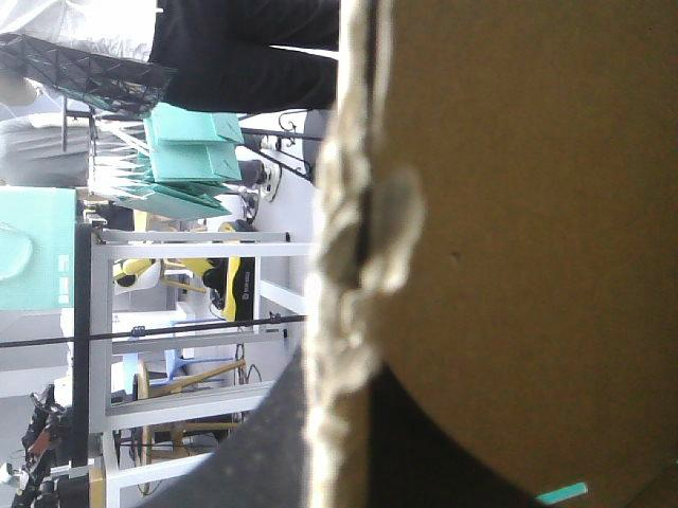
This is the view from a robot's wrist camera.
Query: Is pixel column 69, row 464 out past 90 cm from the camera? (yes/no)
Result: yes
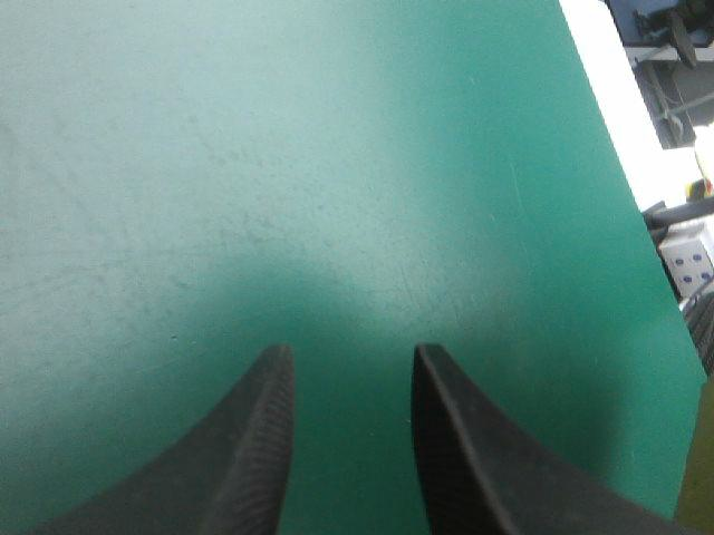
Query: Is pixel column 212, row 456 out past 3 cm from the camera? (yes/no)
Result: yes
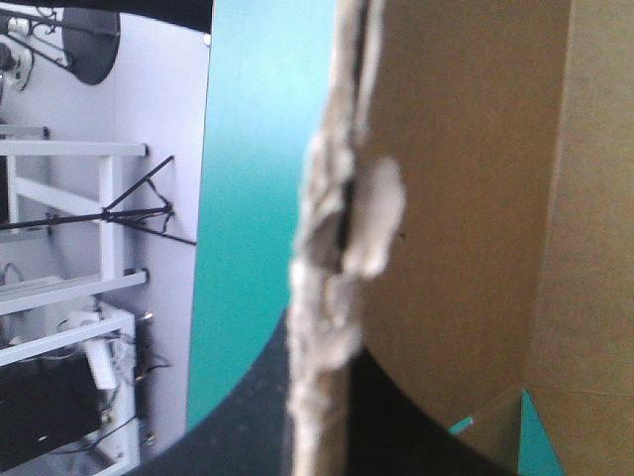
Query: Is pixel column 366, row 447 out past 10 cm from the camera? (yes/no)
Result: no
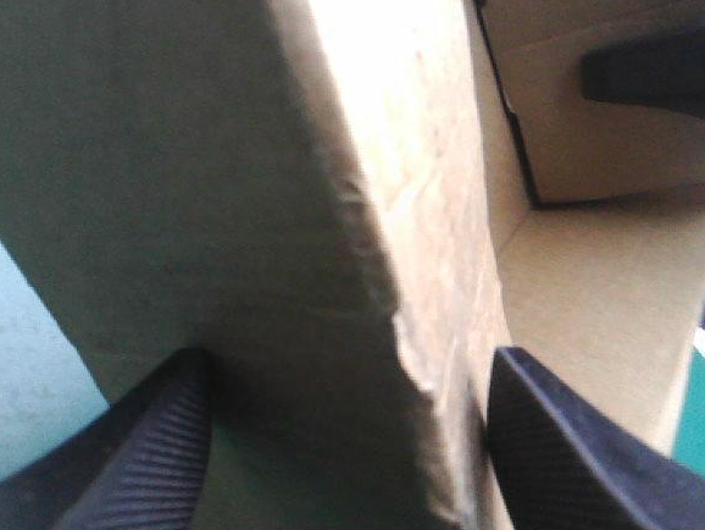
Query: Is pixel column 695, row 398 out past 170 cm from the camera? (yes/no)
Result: no
